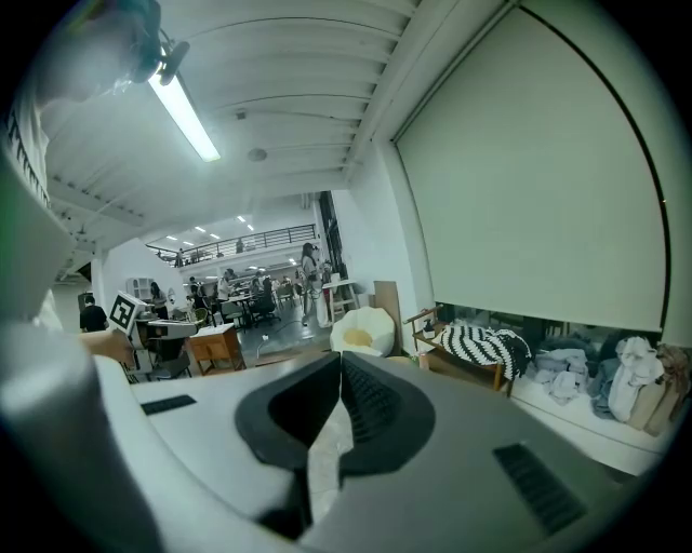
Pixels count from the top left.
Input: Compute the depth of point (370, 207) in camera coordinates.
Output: approximately 6.9 feet
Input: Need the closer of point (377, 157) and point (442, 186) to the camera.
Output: point (442, 186)
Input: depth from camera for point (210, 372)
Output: approximately 6.2 feet
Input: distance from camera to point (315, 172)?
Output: approximately 8.0 feet
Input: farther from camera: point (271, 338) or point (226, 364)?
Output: point (271, 338)
